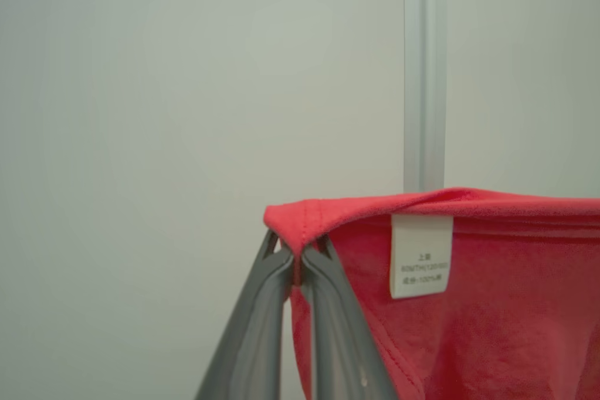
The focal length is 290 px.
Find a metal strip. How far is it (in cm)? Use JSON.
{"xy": [424, 93], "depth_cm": 43.9}
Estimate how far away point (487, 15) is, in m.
0.438
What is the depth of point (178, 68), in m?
0.382
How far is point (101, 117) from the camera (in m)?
0.366
